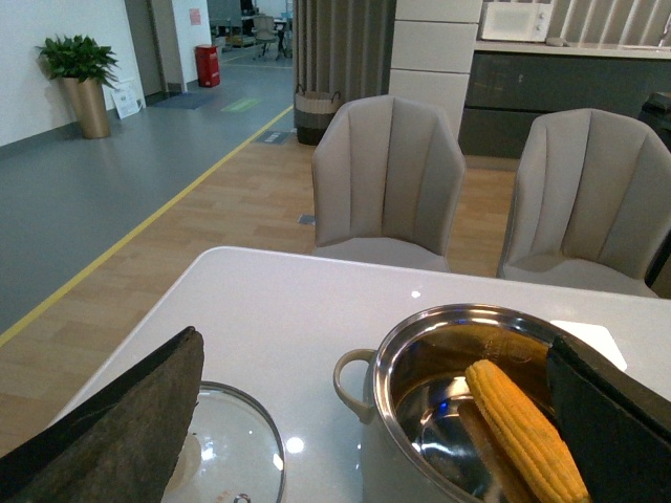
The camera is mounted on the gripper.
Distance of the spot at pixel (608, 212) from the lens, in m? I'd estimate 1.281 meters.
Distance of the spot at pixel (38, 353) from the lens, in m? I'd estimate 1.654 meters.
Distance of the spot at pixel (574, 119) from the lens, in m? I'd estimate 1.200 meters.
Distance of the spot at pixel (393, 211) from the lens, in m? I'd estimate 1.455 meters.
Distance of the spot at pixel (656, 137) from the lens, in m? I'd estimate 1.167 meters.
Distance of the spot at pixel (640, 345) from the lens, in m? I'd estimate 0.636 meters.
